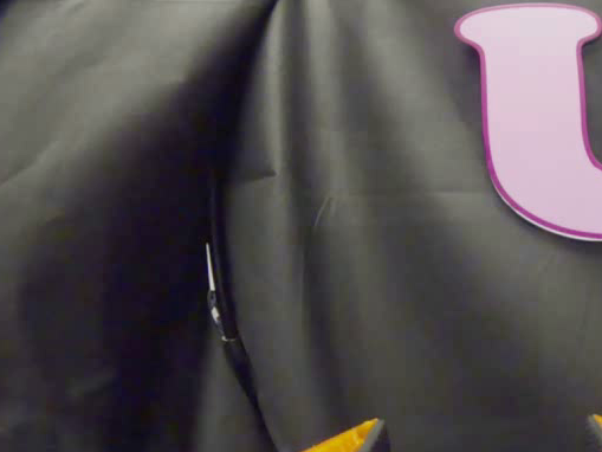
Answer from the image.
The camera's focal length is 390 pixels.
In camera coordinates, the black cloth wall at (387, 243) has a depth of 36.3 centimeters.
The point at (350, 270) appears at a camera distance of 37.2 centimeters.
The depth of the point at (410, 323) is 35.2 centimeters.
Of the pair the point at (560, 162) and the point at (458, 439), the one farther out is the point at (458, 439).
